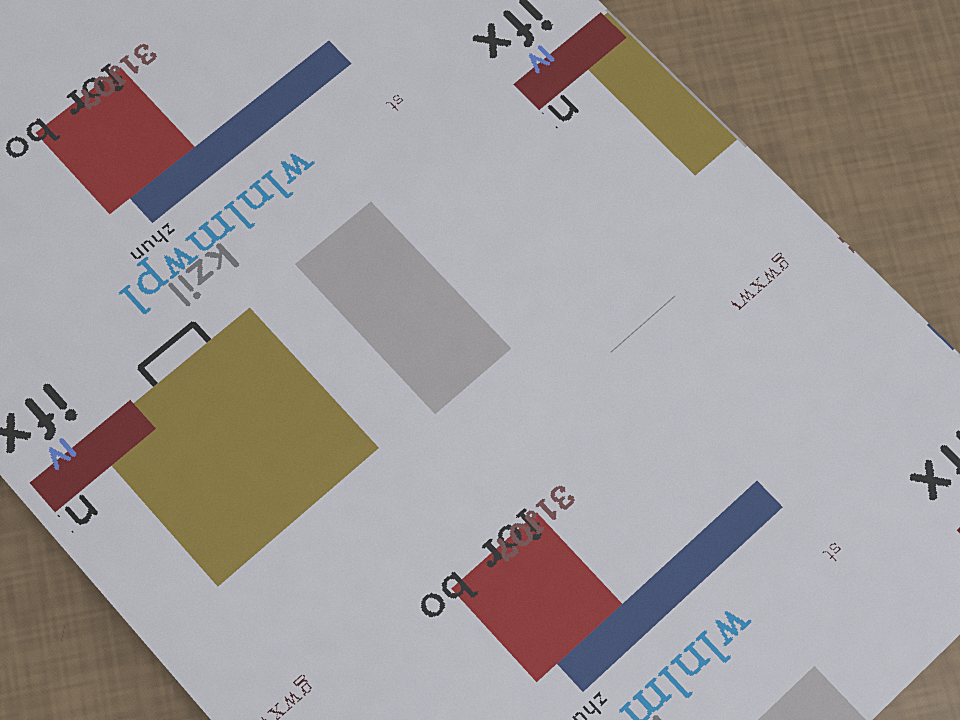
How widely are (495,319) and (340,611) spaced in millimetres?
71

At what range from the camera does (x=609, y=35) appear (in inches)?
17.47

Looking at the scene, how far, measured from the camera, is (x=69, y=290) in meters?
0.423

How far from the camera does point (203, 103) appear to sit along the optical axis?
437mm

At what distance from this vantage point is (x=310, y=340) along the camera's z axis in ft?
1.379

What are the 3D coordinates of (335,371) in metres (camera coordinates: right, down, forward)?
(-0.031, 0.002, 0.418)

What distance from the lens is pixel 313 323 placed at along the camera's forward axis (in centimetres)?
42.1

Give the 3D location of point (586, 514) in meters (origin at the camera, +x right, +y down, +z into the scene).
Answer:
(0.022, 0.032, 0.410)

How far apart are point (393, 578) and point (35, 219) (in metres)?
0.112

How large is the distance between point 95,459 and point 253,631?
0.050m

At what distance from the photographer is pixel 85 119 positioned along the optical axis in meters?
0.435

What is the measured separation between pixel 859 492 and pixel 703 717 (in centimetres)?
5.9

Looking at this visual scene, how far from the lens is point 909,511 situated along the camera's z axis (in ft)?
1.350

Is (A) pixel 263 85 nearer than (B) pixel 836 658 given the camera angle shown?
No

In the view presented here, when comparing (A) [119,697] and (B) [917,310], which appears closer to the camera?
(A) [119,697]

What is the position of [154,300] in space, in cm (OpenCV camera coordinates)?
(-7.0, -1.3, 42.2)

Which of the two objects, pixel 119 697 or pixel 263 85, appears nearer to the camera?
pixel 119 697

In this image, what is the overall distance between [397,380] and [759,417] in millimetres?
78

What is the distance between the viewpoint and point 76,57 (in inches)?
17.30

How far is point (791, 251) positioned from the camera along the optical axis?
0.429 metres

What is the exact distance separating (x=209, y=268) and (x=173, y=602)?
0.073 metres
